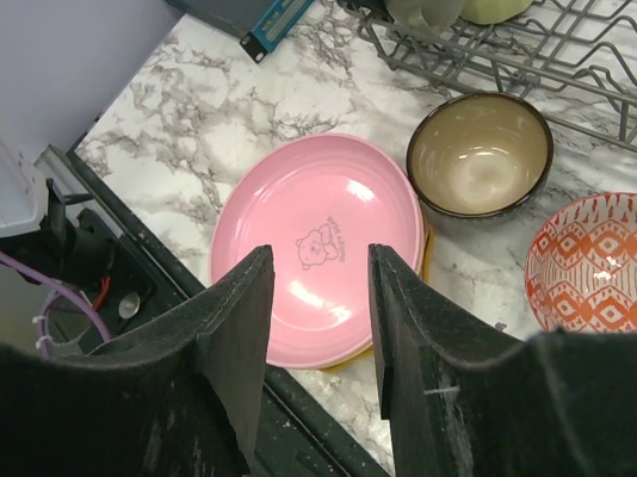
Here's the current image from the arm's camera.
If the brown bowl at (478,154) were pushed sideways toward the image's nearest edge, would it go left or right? right
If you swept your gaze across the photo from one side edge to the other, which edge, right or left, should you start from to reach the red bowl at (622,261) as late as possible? left
